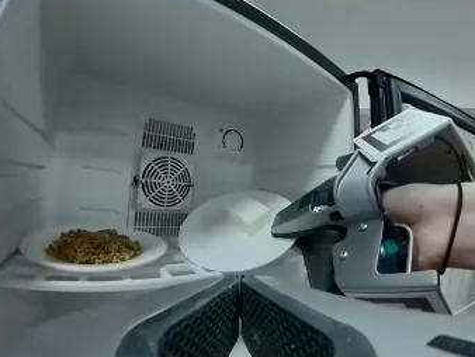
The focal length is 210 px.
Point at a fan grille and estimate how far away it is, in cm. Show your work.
Location: (166, 180)
Endpoints: (166, 156), (166, 207)
Size in pixels = 207 - 156 = 51 px
Physical size ≈ 8.2 cm
Depth = focal length * physical size / size in pixels = 210 * 8.2 / 51 = 33.8 cm
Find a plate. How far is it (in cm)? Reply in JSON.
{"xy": [156, 250], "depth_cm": 20.7}
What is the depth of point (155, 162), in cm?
32.1
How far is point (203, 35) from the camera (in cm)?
18.4
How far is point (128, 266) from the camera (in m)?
0.158
